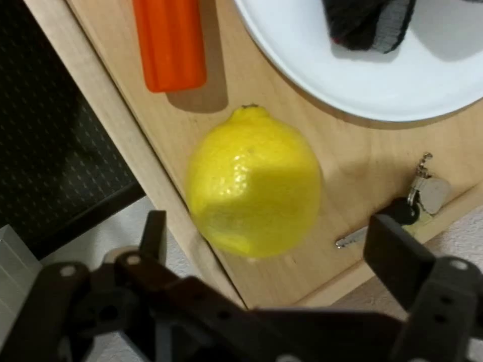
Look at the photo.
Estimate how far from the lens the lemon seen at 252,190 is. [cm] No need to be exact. 16 centimeters.
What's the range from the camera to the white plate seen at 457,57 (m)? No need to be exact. 0.23 meters.
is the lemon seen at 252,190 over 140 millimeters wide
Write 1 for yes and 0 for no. 0
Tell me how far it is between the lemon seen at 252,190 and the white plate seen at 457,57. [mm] 179 millimeters.
